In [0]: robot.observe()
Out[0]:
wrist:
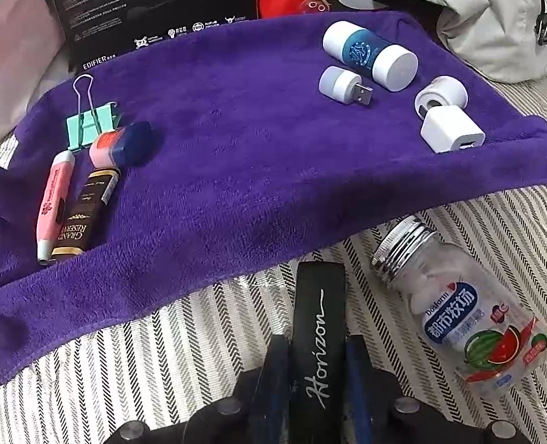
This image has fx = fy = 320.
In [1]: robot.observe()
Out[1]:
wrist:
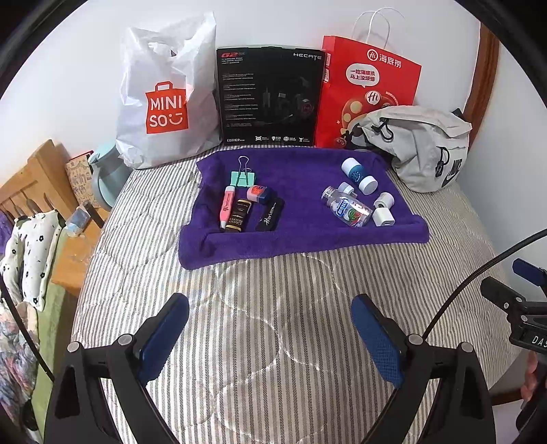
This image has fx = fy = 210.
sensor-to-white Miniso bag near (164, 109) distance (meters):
0.296
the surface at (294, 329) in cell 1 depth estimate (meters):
0.226
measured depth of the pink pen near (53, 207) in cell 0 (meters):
0.161
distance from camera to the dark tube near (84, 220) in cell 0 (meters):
0.150
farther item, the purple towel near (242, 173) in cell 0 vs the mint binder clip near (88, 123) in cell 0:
mint binder clip
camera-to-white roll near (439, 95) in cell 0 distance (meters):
0.174
